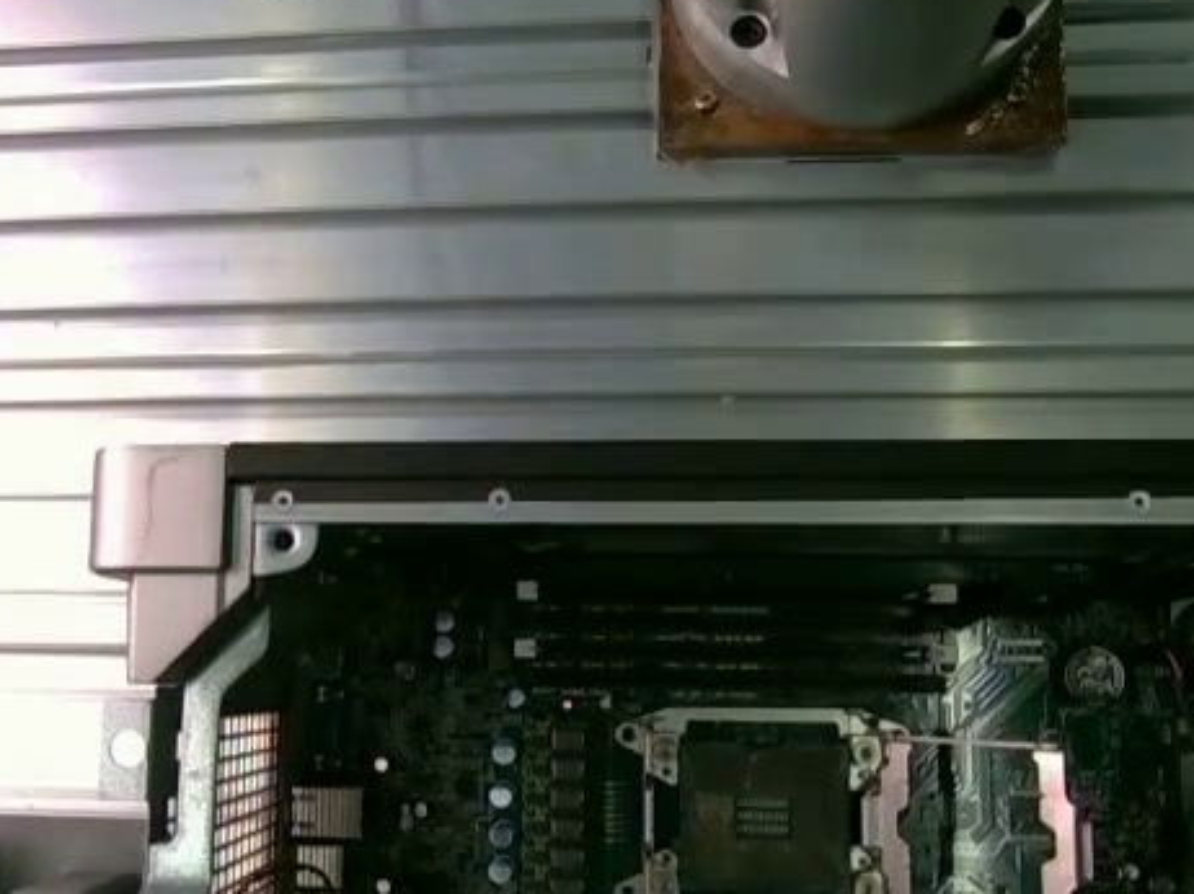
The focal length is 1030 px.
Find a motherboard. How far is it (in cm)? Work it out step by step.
Position in the image: (885, 773)
Endpoints: (290, 801), (1184, 870)
Span in the image = √((1184 − 290)² + (870 − 801)²) = 897 px
True span ≈ 29.9 cm
Distance from the camera = focal length × true span / span in the image = 1030 × 29.9 / 897 = 34.3 cm
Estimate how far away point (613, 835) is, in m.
0.354
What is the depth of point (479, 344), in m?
0.399
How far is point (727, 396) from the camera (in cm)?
38.9
